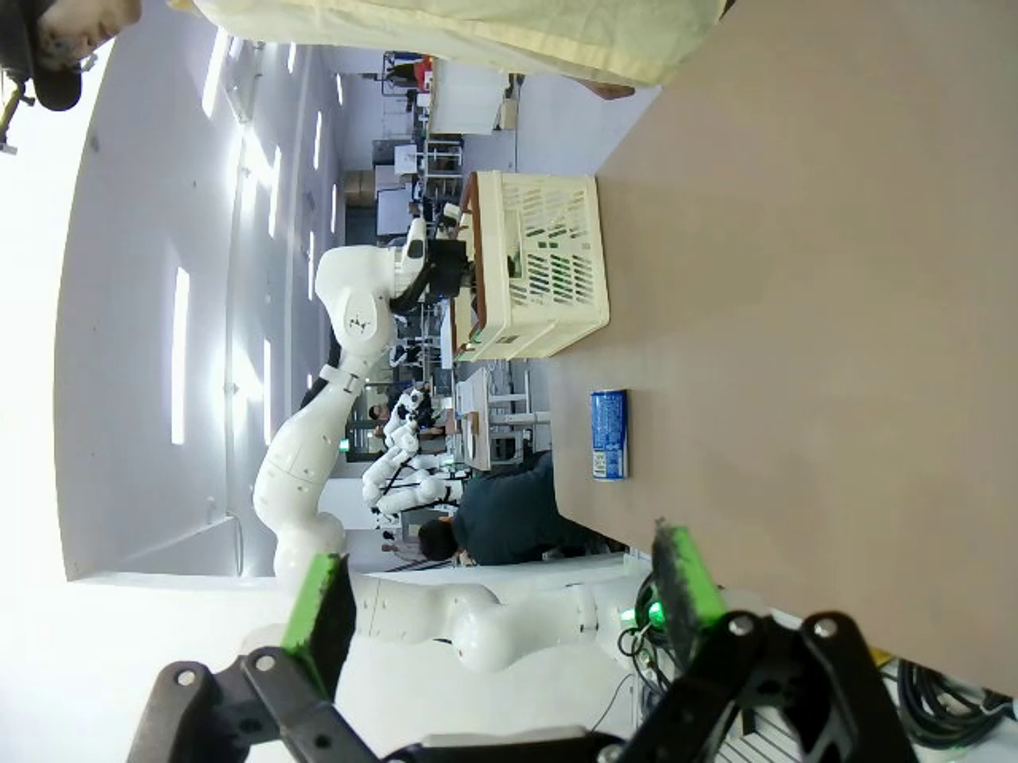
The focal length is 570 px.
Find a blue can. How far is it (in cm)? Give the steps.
Pixel: (610, 404)
Edges: (609, 391), (609, 480)
Size in pixels = 480 − 391 = 89 px
Physical size ≈ 13.1 cm
Distance from the camera = focal length × physical size / size in pixels = 570 × 13.1 / 89 = 83.9 cm
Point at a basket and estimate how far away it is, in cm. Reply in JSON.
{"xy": [528, 229], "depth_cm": 85.4}
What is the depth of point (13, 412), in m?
1.655
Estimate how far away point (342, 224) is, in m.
5.117
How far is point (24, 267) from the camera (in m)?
1.670
